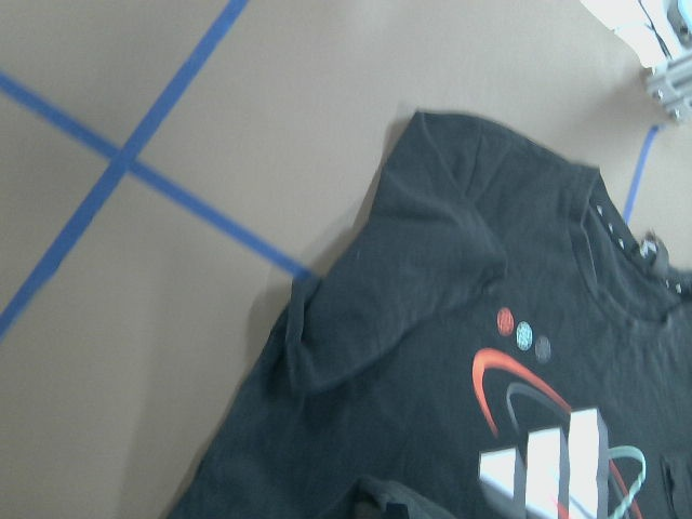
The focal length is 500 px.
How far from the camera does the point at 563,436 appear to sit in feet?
1.396

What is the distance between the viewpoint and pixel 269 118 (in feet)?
1.133

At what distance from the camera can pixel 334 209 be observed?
35.9 cm

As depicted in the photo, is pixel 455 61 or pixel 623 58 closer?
pixel 455 61

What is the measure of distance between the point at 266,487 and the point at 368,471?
0.071m

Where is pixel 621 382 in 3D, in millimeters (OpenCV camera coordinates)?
(254, 111, 465)

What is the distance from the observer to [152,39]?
31.7cm

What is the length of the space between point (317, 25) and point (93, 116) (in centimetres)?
17.3

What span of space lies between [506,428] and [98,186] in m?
0.340

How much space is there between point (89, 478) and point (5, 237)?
0.451ft

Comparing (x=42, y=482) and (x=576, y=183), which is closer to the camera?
(x=42, y=482)

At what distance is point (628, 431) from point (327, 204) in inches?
13.87

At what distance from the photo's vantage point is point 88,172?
291 mm

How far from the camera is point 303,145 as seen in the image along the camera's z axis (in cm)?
35.4

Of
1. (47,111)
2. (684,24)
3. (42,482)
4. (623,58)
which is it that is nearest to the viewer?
(42,482)

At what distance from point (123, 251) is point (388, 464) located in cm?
22.3

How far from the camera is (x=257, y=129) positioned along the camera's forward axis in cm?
34.0

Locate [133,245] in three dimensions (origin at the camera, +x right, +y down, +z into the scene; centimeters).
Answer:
(-12.6, -1.0, 29.7)

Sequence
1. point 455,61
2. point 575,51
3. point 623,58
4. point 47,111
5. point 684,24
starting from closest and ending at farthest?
point 47,111 → point 455,61 → point 575,51 → point 623,58 → point 684,24

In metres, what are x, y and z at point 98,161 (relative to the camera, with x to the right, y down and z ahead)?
(-0.145, -0.059, 0.294)

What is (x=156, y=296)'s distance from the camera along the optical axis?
29.8 centimetres

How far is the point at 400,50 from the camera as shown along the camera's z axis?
0.404 meters

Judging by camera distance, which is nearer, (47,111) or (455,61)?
(47,111)
